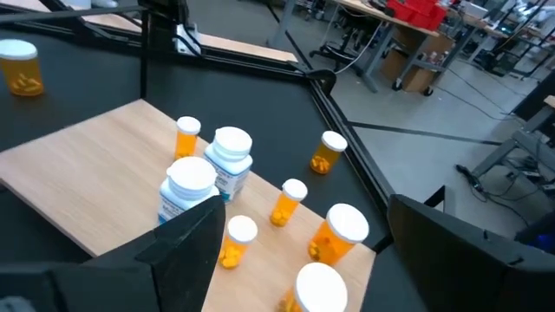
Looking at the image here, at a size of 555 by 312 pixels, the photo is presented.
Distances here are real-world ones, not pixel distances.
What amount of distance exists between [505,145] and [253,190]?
2.921 metres

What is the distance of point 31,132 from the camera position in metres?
0.374

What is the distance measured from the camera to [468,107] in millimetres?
3984

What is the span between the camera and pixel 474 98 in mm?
4381

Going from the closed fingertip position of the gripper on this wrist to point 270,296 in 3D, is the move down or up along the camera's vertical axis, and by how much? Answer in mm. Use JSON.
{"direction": "down", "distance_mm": 119}

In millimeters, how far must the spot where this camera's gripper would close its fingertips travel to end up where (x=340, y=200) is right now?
381

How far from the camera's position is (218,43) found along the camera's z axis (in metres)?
0.755

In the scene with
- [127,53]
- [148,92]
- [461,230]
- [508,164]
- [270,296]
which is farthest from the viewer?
[508,164]

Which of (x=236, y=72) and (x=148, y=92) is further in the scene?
(x=236, y=72)

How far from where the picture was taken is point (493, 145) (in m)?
3.302

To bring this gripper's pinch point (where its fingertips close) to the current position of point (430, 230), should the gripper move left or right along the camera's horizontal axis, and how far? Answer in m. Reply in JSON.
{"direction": "right", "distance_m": 0.033}

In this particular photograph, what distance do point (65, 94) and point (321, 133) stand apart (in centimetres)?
46.3

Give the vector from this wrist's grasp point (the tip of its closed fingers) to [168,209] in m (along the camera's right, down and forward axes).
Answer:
(-0.114, 0.030, 0.153)

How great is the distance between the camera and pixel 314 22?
4439 mm

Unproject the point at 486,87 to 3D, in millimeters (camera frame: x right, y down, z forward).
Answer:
(3799, -1285, 5084)

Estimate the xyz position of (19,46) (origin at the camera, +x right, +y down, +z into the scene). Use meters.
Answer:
(-0.365, -0.156, 0.391)

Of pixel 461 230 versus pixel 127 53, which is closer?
pixel 461 230

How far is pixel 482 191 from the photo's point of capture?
2.396m

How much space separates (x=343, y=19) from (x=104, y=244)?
3522 millimetres

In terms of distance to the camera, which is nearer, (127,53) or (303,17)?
(127,53)

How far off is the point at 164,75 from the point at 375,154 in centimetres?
198.3

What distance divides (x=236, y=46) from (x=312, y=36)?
11.170 ft

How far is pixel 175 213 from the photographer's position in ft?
0.857

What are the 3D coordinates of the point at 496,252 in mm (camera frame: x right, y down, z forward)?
(48, 21, 62)

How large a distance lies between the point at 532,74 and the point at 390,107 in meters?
3.604

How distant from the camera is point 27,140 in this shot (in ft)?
1.188

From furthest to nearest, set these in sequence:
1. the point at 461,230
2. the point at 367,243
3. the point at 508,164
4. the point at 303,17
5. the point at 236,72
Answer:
the point at 303,17 → the point at 508,164 → the point at 236,72 → the point at 367,243 → the point at 461,230
